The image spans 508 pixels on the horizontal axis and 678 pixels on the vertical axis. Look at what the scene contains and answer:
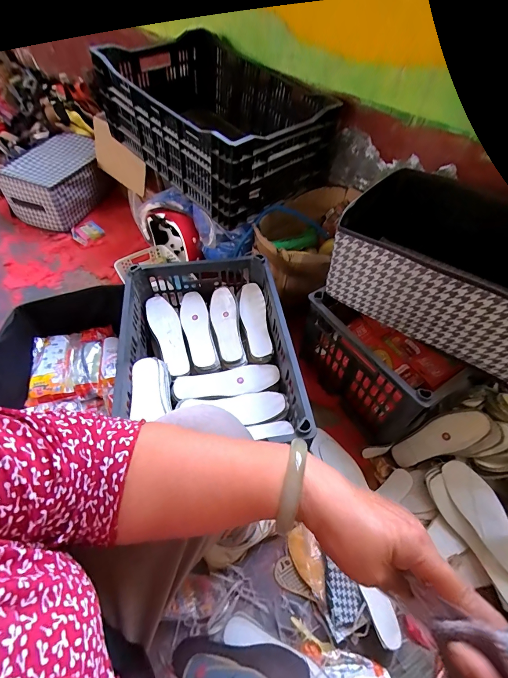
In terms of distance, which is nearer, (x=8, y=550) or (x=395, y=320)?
(x=8, y=550)

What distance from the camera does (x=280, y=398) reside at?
0.710 meters

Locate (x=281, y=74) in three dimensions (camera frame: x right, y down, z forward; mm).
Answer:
(78, -760, 954)

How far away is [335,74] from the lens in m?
0.881

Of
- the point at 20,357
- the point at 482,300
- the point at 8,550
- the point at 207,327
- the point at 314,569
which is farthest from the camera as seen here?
the point at 20,357

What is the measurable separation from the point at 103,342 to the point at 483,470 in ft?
3.234

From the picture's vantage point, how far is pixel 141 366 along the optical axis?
27.09 inches

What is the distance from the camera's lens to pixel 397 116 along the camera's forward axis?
846 mm

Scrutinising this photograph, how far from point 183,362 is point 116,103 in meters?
0.840

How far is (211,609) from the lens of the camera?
2.031 feet

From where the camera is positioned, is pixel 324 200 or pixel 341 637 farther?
pixel 324 200

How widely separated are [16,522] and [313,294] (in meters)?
0.642

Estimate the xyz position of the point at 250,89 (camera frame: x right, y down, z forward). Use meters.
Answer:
(-0.010, -0.778, 1.035)

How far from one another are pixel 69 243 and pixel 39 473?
1353mm

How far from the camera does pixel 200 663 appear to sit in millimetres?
577

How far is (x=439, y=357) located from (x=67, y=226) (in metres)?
1.557

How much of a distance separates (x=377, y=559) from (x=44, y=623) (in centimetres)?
21.4

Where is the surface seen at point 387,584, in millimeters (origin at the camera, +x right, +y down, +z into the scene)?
(99, 183, 248)

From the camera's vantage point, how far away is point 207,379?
0.758 m

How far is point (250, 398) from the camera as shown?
0.719 meters

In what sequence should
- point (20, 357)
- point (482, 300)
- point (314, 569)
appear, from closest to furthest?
point (482, 300) < point (314, 569) < point (20, 357)

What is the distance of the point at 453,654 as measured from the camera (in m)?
0.193

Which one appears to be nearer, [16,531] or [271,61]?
[16,531]
